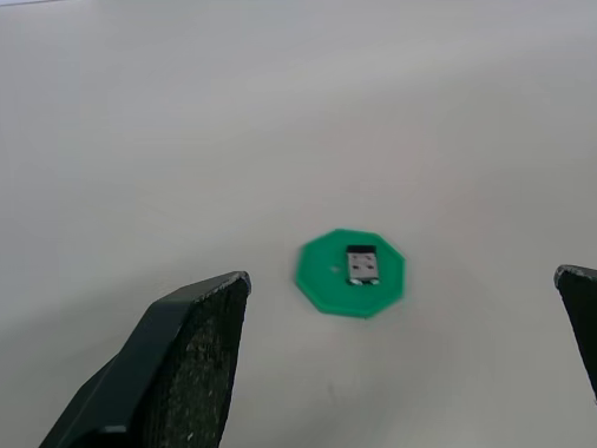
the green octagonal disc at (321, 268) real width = 4.6 centimetres
